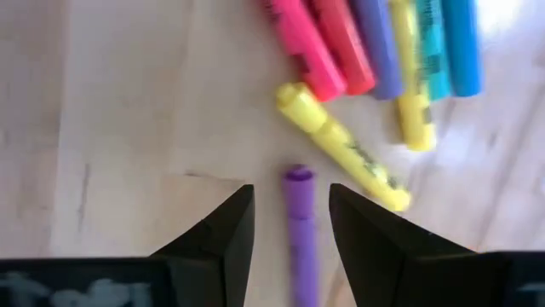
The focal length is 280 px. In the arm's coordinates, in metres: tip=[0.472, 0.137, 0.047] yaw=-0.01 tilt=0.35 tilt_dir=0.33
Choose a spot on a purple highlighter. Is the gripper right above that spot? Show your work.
Purple highlighter: pixel (298, 182)
Spot straight below the gripper: (258, 164)
Offset right in the picture ≈ 0.022 m
Offset up in the picture ≈ -0.011 m
Picture right, in the arm's axes = (cos(yaw), sin(yaw)) = (cos(-0.01), sin(-0.01)) = (1.000, -0.010)
Picture up, in the arm's axes = (-sin(yaw), cos(yaw)) = (0.010, 1.000)
Move = offset right × picture right + offset up × picture up = 0.022 × (1.000, -0.010) + (-0.011) × (0.010, 1.000) = (0.022, -0.011) m
Goal = tip + move = (0.472, 0.137) + (0.022, -0.011) = (0.494, 0.126) m
Length of the move = √(0.022² + (-0.011)²) = 0.025 m
Lined up (within 0.02 m)? 0.025 ≥ 0.02, so no
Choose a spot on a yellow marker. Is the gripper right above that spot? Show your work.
Yellow marker: pixel (300, 107)
Spot straight below the gripper: (258, 164)
Offset right in the picture ≈ 0.018 m
Offset up in the picture ≈ 0.033 m
Picture right, in the arm's axes = (cos(yaw), sin(yaw)) = (cos(-0.01), sin(-0.01)) = (1.000, -0.010)
Picture up, in the arm's axes = (-sin(yaw), cos(yaw)) = (0.010, 1.000)
Move = offset right × picture right + offset up × picture up = 0.018 × (1.000, -0.010) + 0.033 × (0.010, 1.000) = (0.018, 0.033) m
Goal = tip + move = (0.472, 0.137) + (0.018, 0.033) = (0.490, 0.170) m
Length of the move = √(0.018² + 0.033²) = 0.038 m
Lined up (within 0.02 m)? 0.038 ≥ 0.02, so no
